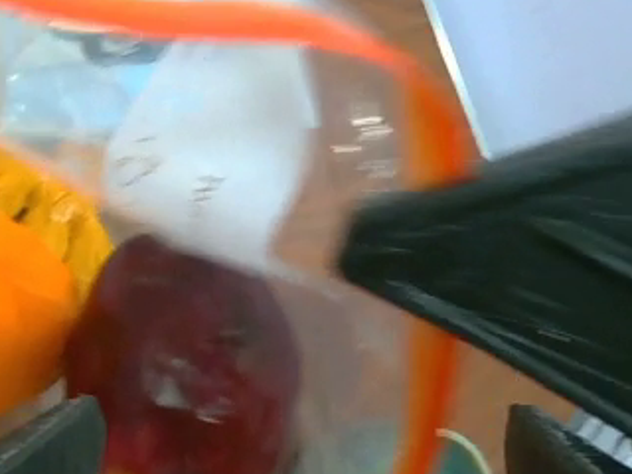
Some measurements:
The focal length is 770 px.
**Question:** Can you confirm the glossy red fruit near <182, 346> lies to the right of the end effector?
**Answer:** No.

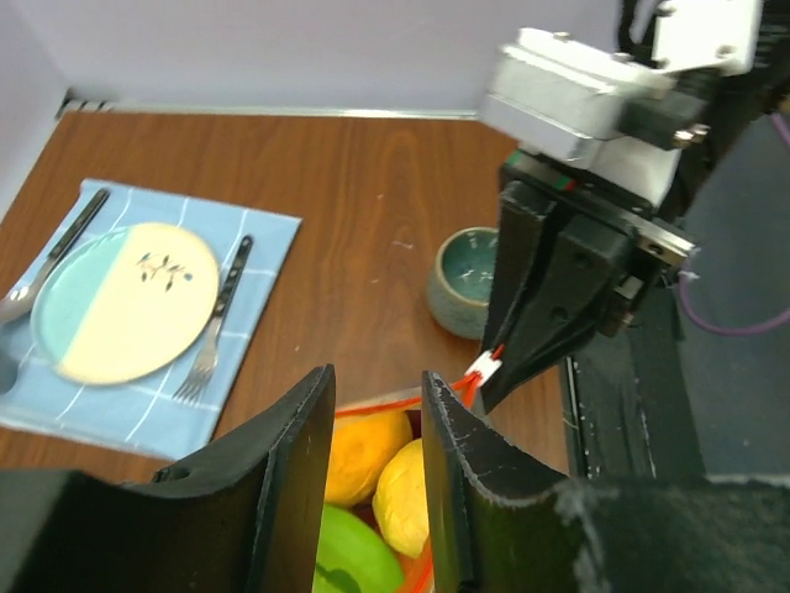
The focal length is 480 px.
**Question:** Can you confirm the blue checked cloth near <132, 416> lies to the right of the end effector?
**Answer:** No.

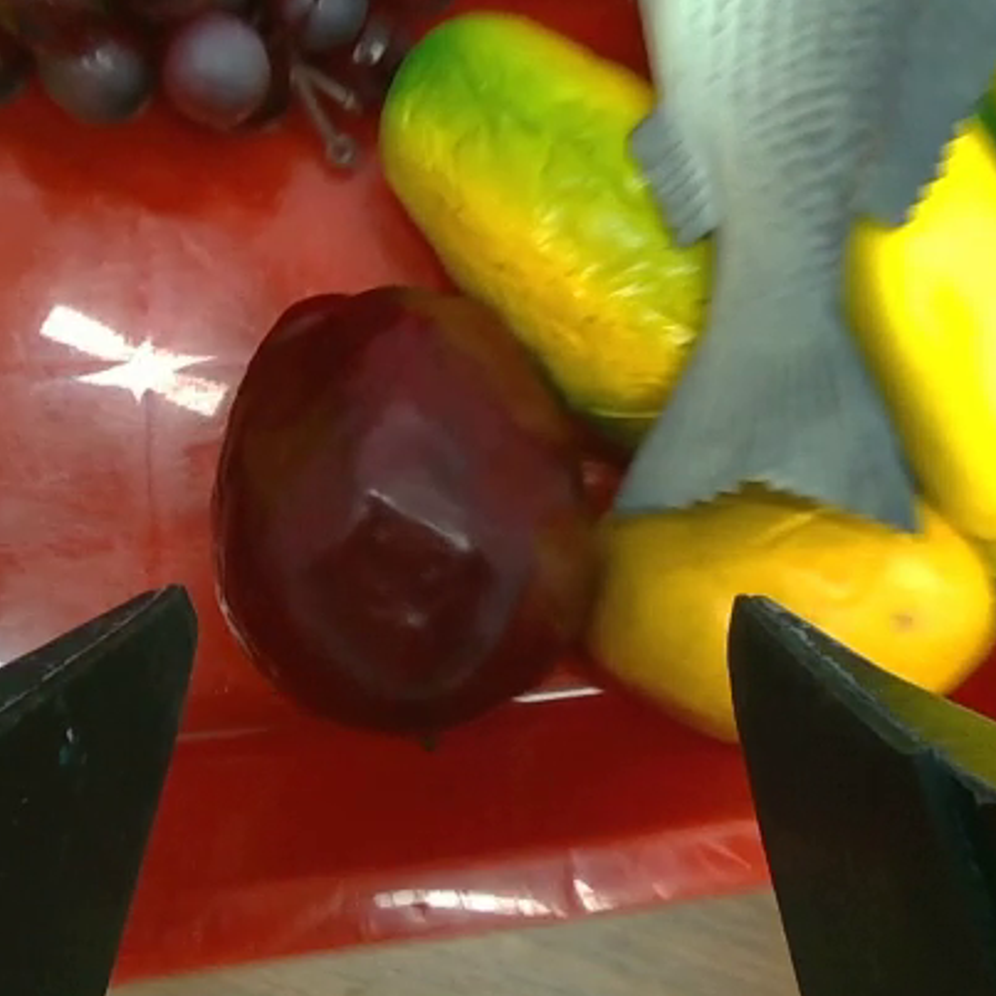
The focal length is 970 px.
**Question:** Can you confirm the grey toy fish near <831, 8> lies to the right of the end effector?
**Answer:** Yes.

